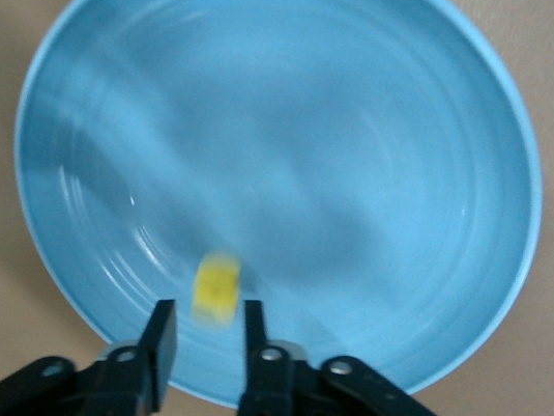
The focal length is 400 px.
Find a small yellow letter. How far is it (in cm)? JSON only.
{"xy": [217, 288], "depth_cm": 17.6}
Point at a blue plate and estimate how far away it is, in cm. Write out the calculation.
Location: (313, 116)
Opposite edges: (18, 187), (534, 143)
Span in pixels = √((534 - 18)² + (187 - 143)²) = 518 px
Actual span ≈ 18.9 cm
Depth = focal length × actual span / span in pixels = 400 × 18.9 / 518 = 14.6 cm
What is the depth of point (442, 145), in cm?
14.2
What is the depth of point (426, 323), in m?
0.162
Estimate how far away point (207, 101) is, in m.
0.158
